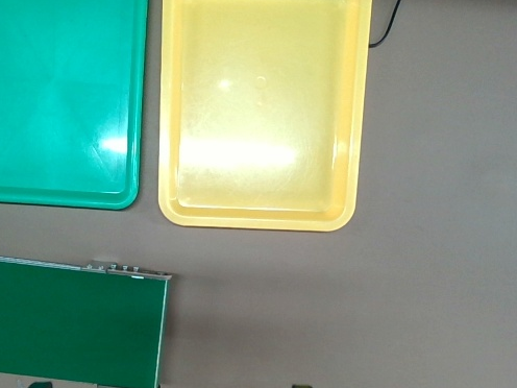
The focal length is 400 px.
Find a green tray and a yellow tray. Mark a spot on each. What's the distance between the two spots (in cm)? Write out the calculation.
Green tray: at (48, 68), depth: about 55.1 cm
Yellow tray: at (264, 73), depth: about 54.7 cm
Offset in the image plane: about 29.6 cm
Depth offset = 55.1 - 54.7 = 0.4 cm
Distance = sqrt(offset in the image plane^2 + depth offset^2) = sqrt(29.6^2 + 0.4^2) = 29.6 cm
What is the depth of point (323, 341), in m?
0.594
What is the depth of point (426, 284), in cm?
58.1
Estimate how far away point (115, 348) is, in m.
0.526
